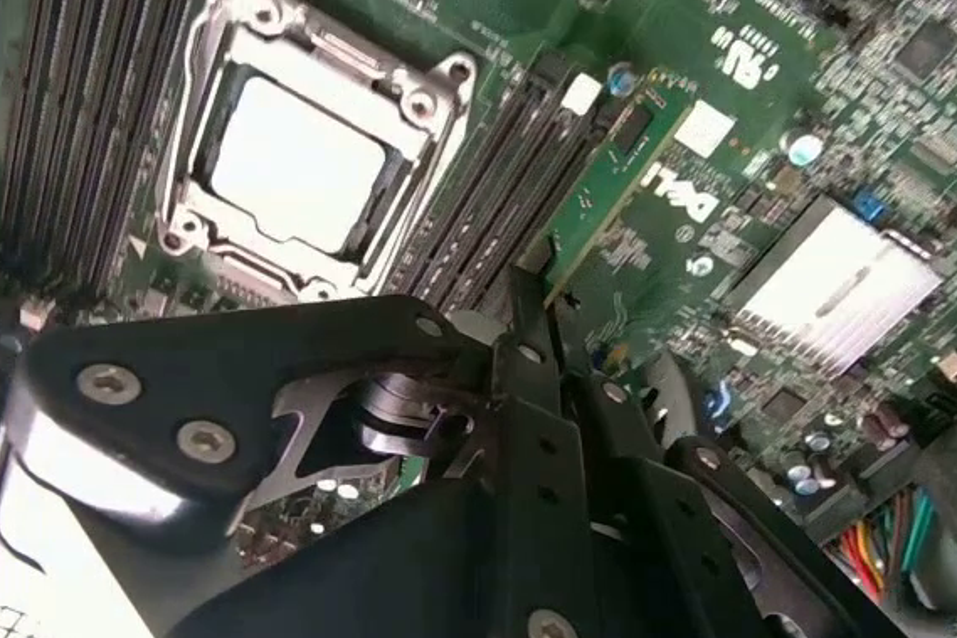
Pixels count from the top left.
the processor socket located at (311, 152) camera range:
19.2 cm
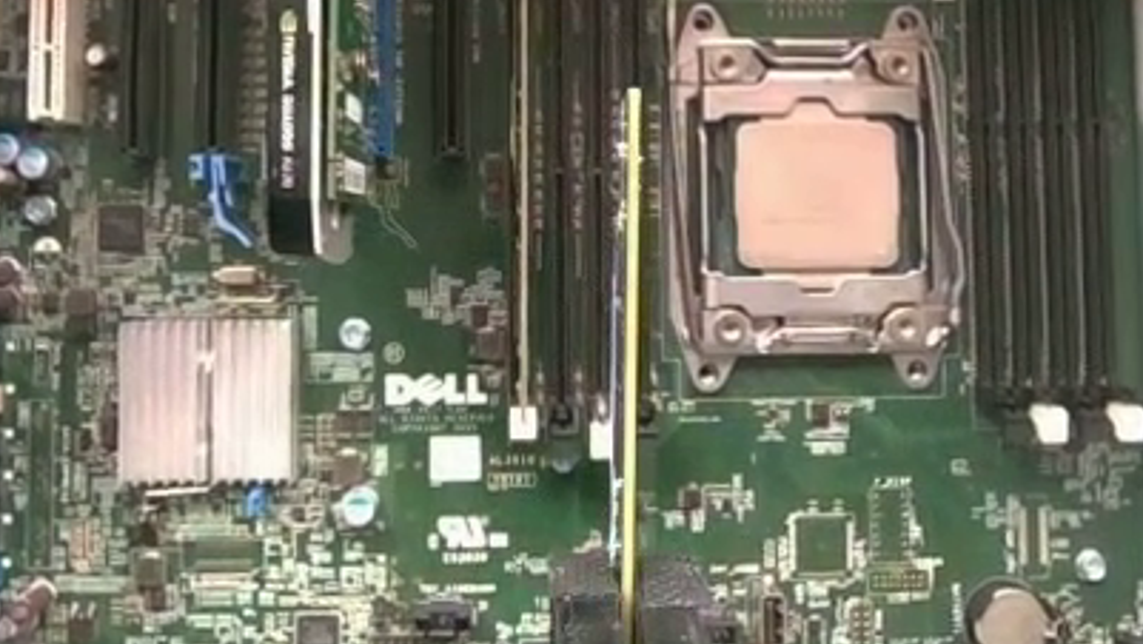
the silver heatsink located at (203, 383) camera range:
28.6 cm
